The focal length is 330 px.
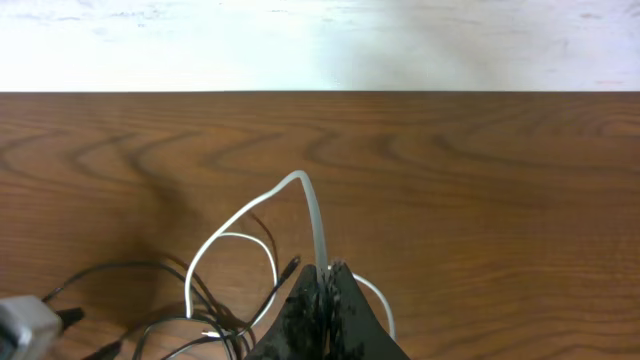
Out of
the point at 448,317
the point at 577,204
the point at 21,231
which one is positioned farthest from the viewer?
the point at 21,231

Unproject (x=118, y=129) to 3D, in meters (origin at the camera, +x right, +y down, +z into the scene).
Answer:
(-0.285, -0.070, 0.463)

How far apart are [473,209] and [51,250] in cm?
53.9

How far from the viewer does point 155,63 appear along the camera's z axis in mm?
413

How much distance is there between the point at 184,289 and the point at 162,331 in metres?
0.052

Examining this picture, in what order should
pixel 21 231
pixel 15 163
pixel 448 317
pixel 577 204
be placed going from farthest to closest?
pixel 15 163, pixel 21 231, pixel 577 204, pixel 448 317

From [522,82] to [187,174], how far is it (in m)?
0.460

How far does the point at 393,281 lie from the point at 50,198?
466 mm

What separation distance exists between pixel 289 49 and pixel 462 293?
0.346 m

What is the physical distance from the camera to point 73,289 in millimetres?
400

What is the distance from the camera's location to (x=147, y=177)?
17.22 inches

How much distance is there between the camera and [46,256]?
0.415 m

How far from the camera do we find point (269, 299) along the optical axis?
0.381m

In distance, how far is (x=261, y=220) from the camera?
410mm

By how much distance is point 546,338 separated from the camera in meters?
0.349

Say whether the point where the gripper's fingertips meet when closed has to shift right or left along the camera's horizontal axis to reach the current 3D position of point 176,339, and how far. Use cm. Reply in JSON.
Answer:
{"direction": "left", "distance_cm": 16.3}

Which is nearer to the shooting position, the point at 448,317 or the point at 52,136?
the point at 448,317

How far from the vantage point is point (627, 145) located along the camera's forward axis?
40.7 centimetres

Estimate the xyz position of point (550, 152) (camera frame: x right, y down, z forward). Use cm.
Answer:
(29.8, -3.3, 41.1)

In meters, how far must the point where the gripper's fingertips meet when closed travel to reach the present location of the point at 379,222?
0.315

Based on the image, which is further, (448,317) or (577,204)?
(577,204)

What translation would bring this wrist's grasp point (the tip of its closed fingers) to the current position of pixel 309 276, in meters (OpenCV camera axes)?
(-0.002, -0.008, -0.007)

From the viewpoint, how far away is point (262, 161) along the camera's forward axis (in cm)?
43.3

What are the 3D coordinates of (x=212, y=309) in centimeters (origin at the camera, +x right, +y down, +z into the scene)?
(-12.3, 15.5, 38.2)

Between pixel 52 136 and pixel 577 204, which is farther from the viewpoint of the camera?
pixel 52 136

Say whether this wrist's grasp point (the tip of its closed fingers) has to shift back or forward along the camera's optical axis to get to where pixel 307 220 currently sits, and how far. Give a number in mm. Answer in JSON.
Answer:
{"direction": "forward", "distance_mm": 310}

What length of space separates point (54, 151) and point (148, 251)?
21.5cm
